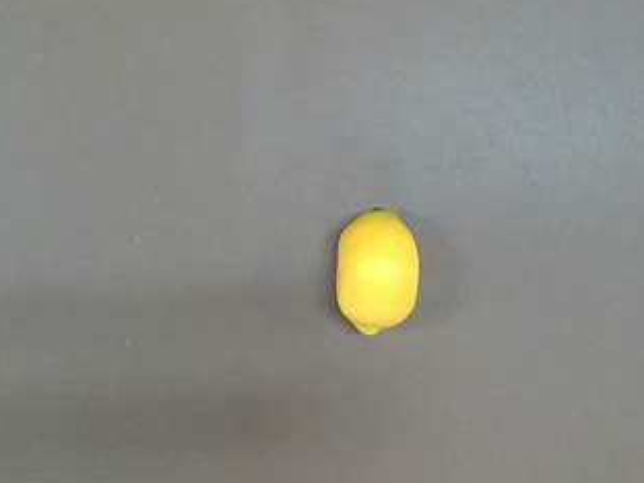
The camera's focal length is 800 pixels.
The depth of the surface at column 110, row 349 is 64.2cm.
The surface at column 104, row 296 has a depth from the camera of 63.9cm.
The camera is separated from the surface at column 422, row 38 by 60.8cm.
